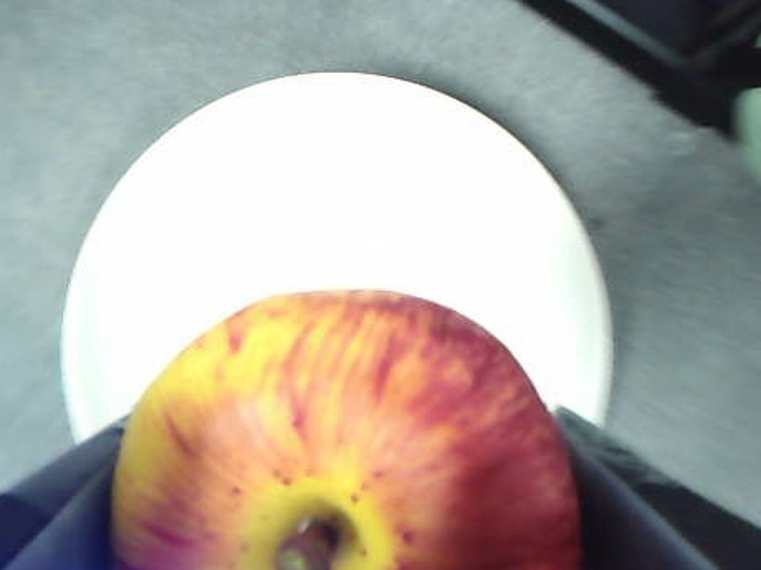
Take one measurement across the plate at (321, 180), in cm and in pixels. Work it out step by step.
True span ≈ 19.2 cm
Edges: (76, 261), (590, 243)
Span in pixels = √((590 − 76)² + (261 − 243)²) = 514 px
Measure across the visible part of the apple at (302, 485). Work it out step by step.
True span ≈ 6.0 cm
Edges: (114, 485), (573, 485)
Span in pixels = 573 − 114 = 459 px
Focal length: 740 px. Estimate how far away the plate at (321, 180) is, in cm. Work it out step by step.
Distance from the camera = focal length × true span / span in pixels = 740 × 19.2 / 514 = 27.6 cm
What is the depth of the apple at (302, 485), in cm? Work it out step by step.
Distance from the camera = focal length × true span / span in pixels = 740 × 6.0 / 459 = 9.7 cm
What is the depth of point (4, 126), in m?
0.316
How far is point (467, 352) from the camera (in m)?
0.097
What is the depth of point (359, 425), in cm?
9.0
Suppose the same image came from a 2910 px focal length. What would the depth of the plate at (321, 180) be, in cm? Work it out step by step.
Distance from the camera = focal length × true span / span in pixels = 2910 × 19.2 / 514 = 108.7 cm
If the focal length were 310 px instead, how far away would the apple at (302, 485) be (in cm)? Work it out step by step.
Distance from the camera = focal length × true span / span in pixels = 310 × 6.0 / 459 = 4.1 cm
